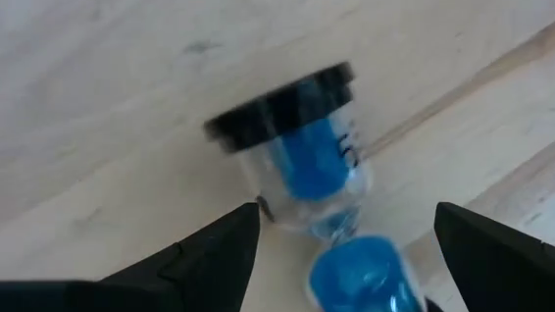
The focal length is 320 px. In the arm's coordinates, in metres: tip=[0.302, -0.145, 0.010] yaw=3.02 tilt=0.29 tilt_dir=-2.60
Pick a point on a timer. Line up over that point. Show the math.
Timer: pixel (314, 193)
Going straight down, the gripper lands at: (338, 205)
Offset right in the image ≈ -0.010 m
Offset up in the image ≈ 0.007 m
Image right, in the arm's axes = (cos(yaw), sin(yaw)) = (cos(3.02), sin(3.02)) = (-0.993, 0.121)
Image up, in the arm's axes = (-sin(yaw), cos(yaw)) = (-0.121, -0.993)
Move = offset right × image right + offset up × image up = -0.010 × (-0.993, 0.121) + 0.007 × (-0.121, -0.993) = (0.009, -0.008) m
Goal = tip + move = (0.302, -0.145) + (0.009, -0.008) = (0.311, -0.153) m
Distance to move = √(0.009² + (-0.008)²) = 0.012 m
Lined up already (within 0.02 m)? 0.012 < 0.02, so yes
